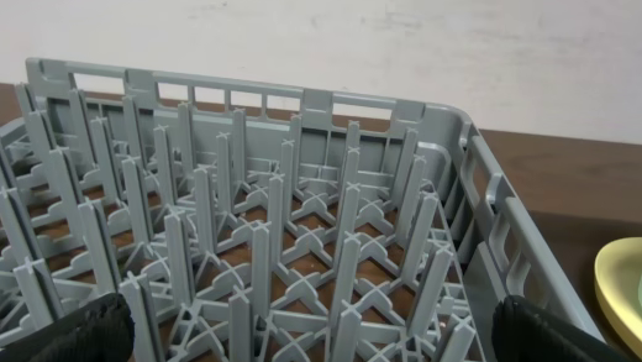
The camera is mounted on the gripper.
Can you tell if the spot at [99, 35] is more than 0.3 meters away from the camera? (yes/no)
yes
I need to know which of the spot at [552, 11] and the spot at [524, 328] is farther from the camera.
the spot at [552, 11]
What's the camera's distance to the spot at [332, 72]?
~0.578 meters
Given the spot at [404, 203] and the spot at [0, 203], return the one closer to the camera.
the spot at [0, 203]
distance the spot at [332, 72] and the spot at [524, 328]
~0.530 meters
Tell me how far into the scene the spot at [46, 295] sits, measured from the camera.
~0.199 meters
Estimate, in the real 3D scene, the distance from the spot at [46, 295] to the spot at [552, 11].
~0.621 meters
